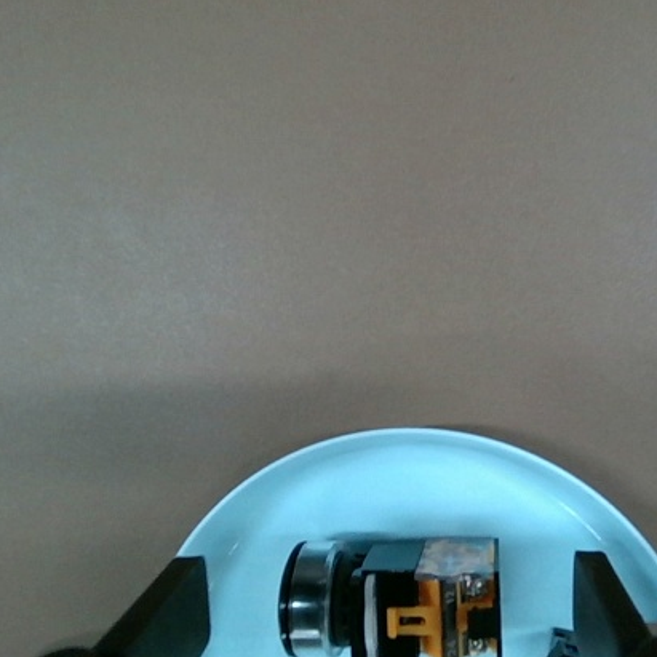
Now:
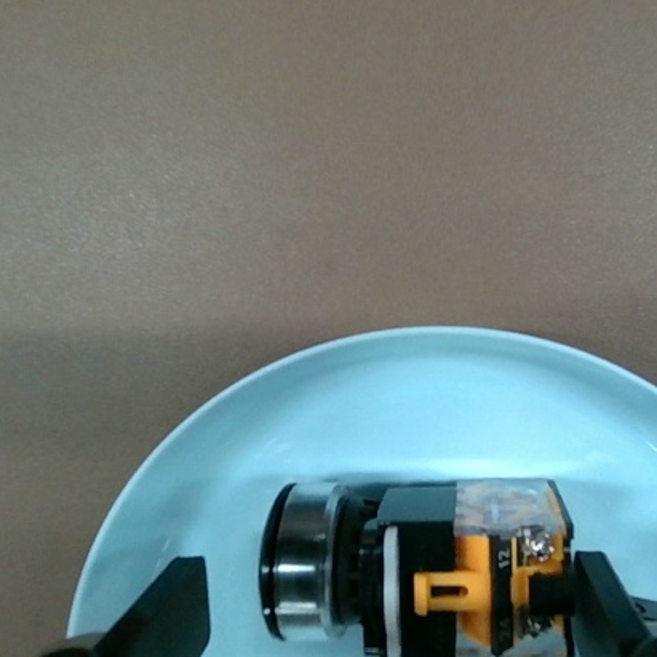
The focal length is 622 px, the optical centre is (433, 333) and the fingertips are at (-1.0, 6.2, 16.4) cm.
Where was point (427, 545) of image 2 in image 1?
[396, 587]
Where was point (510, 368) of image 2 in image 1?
[465, 455]
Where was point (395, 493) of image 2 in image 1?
[377, 548]
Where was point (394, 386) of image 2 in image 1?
[381, 468]
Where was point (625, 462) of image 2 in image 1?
[552, 524]
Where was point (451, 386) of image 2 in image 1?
[423, 468]
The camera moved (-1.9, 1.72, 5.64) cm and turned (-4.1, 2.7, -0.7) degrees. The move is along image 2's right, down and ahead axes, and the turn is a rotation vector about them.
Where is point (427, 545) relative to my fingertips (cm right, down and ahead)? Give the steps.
Match in image 1: (396, 587)
Lens distortion: small
Without the rotation = (396, 587) rotated by (4.1, -2.7, 0.7) degrees = (365, 537)
Disparity in x = 365 - 427 = -62 px
Pixels from centre = 365 - 433 = -68 px
Depth = (focal length · move right - pixels from centre · move ahead) / disparity = (622 · (-1.9) - (-68) · 5.64) / (-62) = (-1181.8 - (-383.52)) / (-62) = -798.28 / (-62) = 12.9 cm
Right of the camera = (x - centre x) · depth / focal length = (427 - 433) · 12.9 / 622 = -0.1 cm
Down from the camera = (y - centre y) · depth / focal length = (545 - 333) · 12.9 / 622 = 4.4 cm
Offset = (right, down, depth) - fingertips = (-0.1, 4.4, 12.9) - (-1.0, 6.2, 16.4) = (0.9, -1.8, -3.5) cm
If I closed now, would that point be between the fingertips? no
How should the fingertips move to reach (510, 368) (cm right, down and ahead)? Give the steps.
Match in image 1: (465, 455)
Lens distortion: small
Without the rotation = (465, 455) rotated by (4.1, -2.7, 0.7) degrees = (434, 409)
Disparity in x = 434 - 510 = -76 px
Pixels from centre = 434 - 433 = 1 px
Depth = (focal length · move right - pixels from centre · move ahead) / disparity = (622 · (-1.9) - 1 · 5.64) / (-76) = (-1181.8 - 5.64) / (-76) = -1187.44 / (-76) = 15.6 cm
Right of the camera = (x - centre x) · depth / focal length = (510 - 433) · 15.6 / 622 = 1.9 cm
Down from the camera = (y - centre y) · depth / focal length = (368 - 333) · 15.6 / 622 = 0.9 cm
Offset = (right, down, depth) - fingertips = (1.9, 0.9, 15.6) - (-1.0, 6.2, 16.4) = (2.9, -5.3, -0.8) cm
If I closed now, would that point be between the fingertips? no
